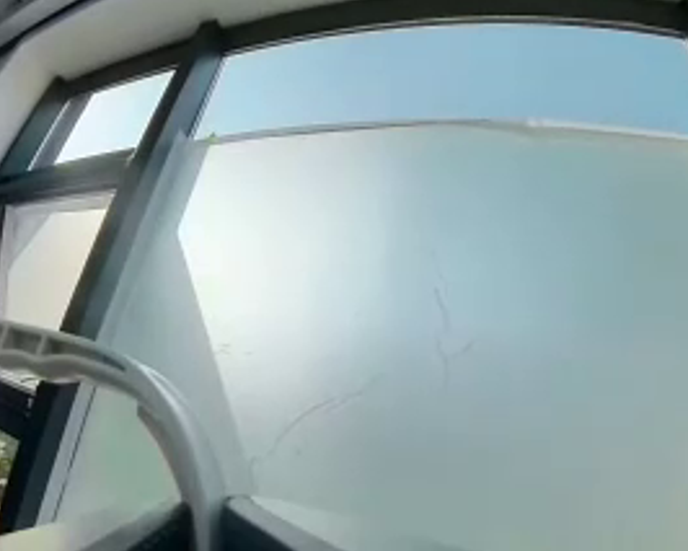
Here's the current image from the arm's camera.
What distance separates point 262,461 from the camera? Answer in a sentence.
Its depth is about 679 mm.

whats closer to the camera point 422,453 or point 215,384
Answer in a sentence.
Point 422,453 sits closer.

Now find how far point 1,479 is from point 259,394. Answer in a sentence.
It comes to 875 mm.

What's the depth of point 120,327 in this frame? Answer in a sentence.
The depth is 871 mm.

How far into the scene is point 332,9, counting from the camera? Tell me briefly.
Estimated at 1248 mm.

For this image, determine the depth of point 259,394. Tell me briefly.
Looks like 743 mm.

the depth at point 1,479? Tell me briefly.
Looks like 740 mm.

